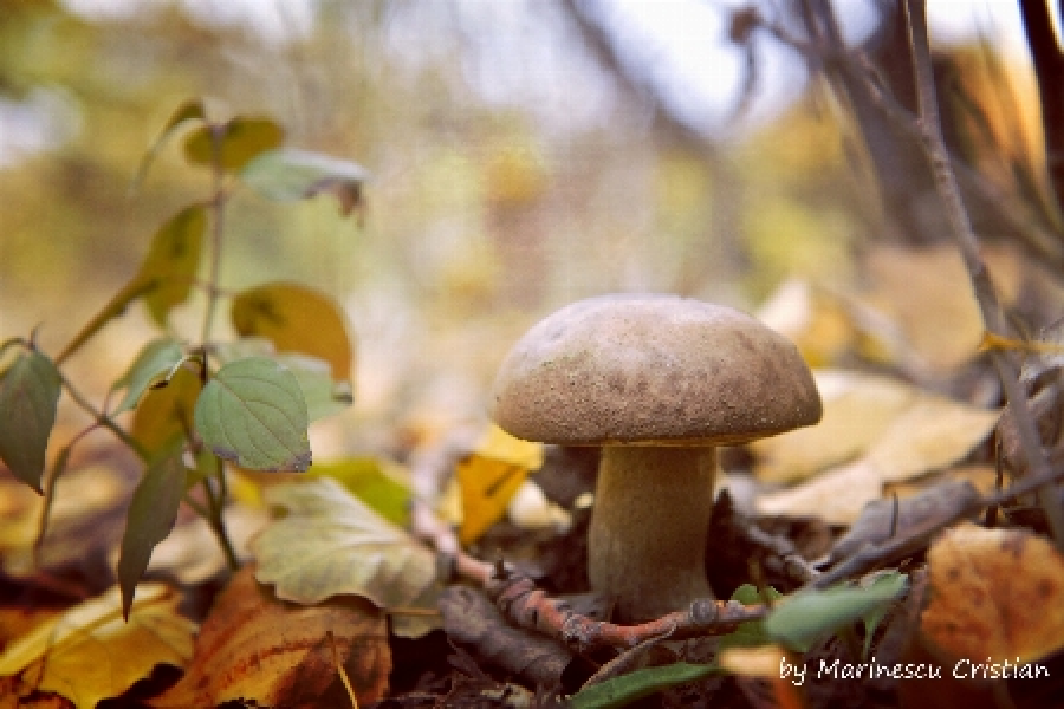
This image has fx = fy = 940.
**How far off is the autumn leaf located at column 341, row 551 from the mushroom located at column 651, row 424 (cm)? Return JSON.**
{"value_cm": 9.5}

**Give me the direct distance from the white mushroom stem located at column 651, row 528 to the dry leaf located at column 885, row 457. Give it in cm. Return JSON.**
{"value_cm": 10.9}

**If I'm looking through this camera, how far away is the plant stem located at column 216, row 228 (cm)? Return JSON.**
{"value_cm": 25.7}

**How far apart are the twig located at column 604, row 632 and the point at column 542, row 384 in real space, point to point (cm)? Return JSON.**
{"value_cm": 5.5}

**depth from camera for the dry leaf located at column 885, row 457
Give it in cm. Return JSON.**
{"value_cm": 30.9}

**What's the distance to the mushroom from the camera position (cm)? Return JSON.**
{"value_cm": 20.3}

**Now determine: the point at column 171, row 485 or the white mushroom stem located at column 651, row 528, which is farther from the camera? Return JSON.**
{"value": "white mushroom stem located at column 651, row 528"}

